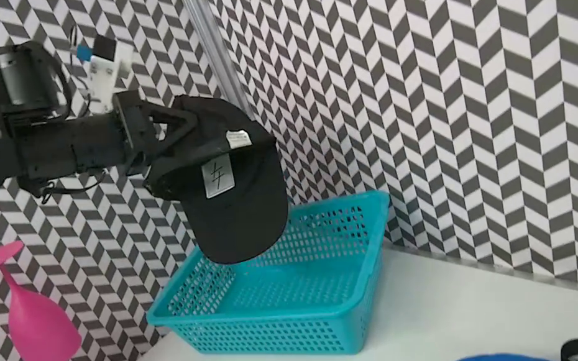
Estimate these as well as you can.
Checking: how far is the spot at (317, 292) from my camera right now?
67.1 cm
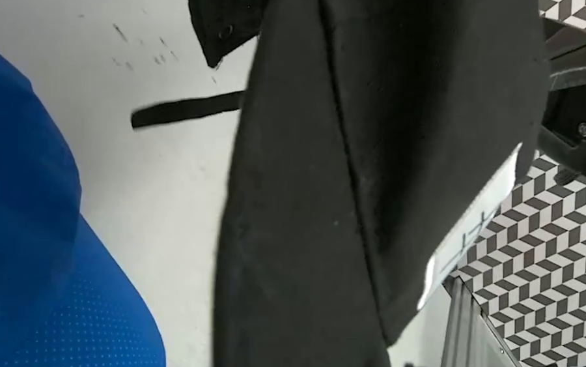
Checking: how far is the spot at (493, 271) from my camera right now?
74.3 cm
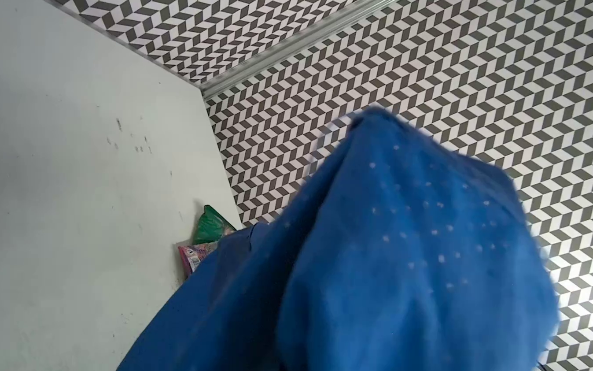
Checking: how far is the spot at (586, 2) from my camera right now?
65.3 cm
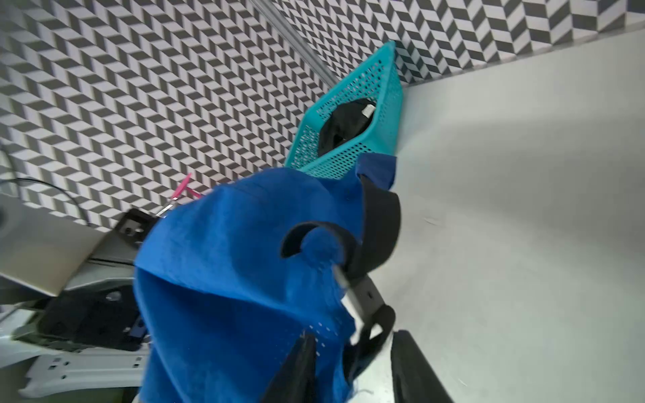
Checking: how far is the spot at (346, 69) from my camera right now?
67.8 cm
